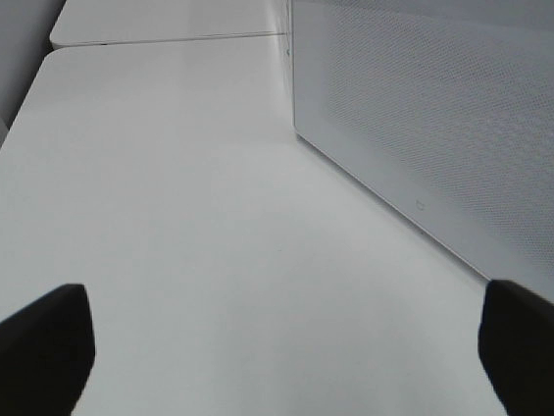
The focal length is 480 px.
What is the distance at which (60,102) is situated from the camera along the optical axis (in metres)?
0.619

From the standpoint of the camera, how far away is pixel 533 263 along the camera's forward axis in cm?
34.7

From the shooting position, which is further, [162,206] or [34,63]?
[34,63]

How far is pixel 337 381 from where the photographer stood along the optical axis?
0.365m

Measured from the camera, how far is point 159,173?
0.523m

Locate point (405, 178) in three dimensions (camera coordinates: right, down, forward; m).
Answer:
(0.112, -0.026, 0.419)

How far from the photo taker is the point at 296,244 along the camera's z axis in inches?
17.67

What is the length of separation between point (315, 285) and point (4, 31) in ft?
1.699

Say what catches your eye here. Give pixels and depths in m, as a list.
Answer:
- white table [172,173]: 0.522 m
- microwave door [446,104]: 0.337 m

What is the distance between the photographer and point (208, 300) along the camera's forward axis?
1.370ft

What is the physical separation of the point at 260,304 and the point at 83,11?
0.608 meters

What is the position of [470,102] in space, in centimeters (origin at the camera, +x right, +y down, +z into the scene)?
(12.9, -7.0, 31.9)

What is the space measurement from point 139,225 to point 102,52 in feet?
1.106

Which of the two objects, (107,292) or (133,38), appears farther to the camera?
(133,38)

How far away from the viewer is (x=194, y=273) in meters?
0.436

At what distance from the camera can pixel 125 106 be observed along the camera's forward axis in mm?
605

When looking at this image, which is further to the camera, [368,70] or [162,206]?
[162,206]

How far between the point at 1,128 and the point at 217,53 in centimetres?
28.9
